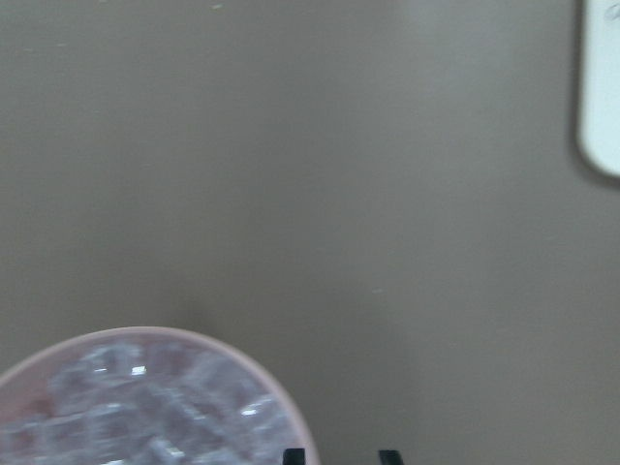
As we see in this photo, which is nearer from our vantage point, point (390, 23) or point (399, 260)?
point (399, 260)

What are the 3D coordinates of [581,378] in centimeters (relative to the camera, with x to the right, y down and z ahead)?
(22.5, 11.9, 37.2)

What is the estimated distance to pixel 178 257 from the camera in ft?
1.12

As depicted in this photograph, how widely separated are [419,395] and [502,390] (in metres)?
0.07

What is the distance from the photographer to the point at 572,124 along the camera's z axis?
415 millimetres

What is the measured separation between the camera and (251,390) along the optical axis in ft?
0.86

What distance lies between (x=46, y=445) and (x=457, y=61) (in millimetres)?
425

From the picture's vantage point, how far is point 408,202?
0.38 meters

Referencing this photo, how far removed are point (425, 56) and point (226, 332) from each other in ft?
0.96

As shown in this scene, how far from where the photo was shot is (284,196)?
1.186 feet

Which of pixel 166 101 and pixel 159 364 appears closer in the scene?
pixel 159 364

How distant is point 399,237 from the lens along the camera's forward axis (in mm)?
370

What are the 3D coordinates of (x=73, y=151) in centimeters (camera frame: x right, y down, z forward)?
(-18.0, -6.4, 34.2)

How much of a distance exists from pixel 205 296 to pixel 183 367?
79 millimetres

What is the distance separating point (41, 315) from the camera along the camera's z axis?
318 mm

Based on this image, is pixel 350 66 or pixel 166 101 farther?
pixel 350 66

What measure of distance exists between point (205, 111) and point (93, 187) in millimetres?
104

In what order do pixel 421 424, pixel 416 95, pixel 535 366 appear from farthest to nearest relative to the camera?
pixel 416 95
pixel 535 366
pixel 421 424

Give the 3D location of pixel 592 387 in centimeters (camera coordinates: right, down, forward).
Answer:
(23.4, 12.7, 37.2)

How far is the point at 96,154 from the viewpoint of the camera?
345 millimetres

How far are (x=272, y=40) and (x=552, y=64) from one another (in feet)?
0.86

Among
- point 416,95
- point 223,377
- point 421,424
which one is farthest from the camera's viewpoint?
point 416,95

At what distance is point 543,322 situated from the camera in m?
0.38
